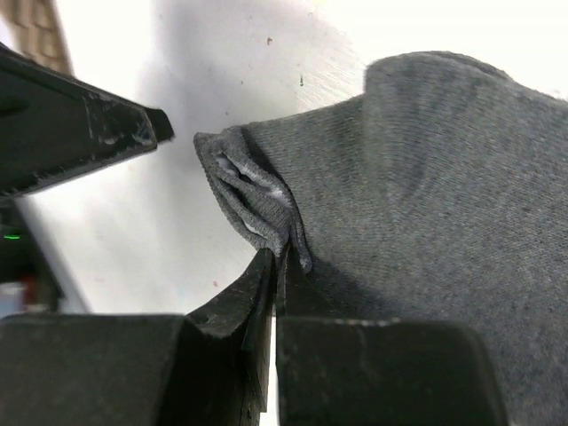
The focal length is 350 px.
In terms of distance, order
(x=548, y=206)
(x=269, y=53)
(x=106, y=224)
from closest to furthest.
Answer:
(x=548, y=206)
(x=269, y=53)
(x=106, y=224)

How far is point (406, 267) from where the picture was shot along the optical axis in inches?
4.62

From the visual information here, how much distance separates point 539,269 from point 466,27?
0.073 meters

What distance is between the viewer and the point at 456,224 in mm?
106

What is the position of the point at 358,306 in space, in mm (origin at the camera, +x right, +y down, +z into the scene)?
(26, 36, 132)

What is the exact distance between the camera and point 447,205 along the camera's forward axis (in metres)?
0.107

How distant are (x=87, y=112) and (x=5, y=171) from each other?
29mm

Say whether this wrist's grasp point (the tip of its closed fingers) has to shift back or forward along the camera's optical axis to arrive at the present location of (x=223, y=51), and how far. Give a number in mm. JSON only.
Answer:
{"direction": "forward", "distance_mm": 19}

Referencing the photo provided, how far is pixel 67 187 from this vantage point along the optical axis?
31.8cm

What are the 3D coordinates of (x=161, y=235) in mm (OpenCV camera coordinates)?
(-83, 16, 225)

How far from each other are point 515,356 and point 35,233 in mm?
466

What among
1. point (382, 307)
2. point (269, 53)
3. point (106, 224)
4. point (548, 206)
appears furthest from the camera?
point (106, 224)

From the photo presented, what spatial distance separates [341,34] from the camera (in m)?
0.128

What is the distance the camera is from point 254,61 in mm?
157

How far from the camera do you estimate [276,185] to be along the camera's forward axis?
0.138 m

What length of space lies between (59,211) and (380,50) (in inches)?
13.63

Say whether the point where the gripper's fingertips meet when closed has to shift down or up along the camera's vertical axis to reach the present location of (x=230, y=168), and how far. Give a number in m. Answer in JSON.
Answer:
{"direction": "up", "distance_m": 0.036}

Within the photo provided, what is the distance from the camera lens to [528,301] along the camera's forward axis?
0.318 ft

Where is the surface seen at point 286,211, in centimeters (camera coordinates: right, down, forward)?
(-0.2, 0.0, 14.1)

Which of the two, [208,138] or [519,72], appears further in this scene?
[208,138]

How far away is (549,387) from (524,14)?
4.03 inches

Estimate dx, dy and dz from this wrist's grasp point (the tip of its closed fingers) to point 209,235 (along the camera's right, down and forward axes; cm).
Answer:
(-4.0, -0.5, 4.4)

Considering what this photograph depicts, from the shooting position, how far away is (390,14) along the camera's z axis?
11.6 centimetres

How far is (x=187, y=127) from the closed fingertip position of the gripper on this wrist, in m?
0.094

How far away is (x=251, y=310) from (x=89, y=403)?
0.173 feet

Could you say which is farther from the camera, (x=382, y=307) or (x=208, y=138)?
(x=208, y=138)

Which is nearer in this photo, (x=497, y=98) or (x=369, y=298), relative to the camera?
(x=497, y=98)
